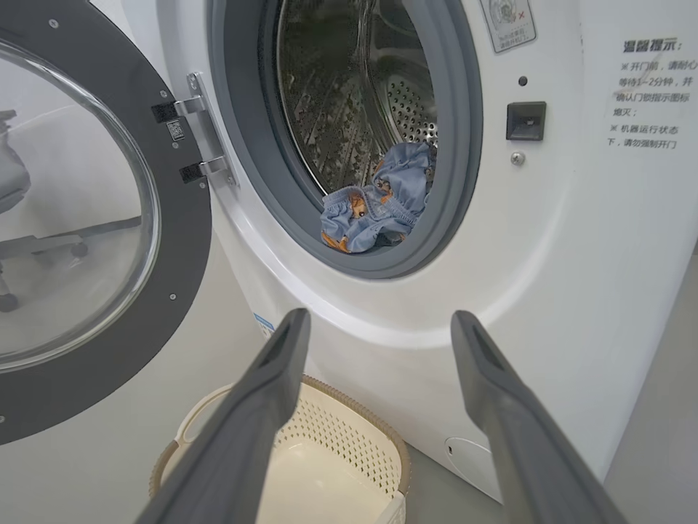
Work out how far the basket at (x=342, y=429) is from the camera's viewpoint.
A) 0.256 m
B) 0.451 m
B

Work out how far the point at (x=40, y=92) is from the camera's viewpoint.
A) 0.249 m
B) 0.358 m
B

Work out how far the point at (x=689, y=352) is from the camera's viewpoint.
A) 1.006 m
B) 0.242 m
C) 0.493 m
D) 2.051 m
C

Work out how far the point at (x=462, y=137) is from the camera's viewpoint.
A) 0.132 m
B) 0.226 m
B

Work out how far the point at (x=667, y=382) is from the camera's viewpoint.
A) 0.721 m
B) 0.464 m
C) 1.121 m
B

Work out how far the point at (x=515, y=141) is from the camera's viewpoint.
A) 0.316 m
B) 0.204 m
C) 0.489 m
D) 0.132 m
B

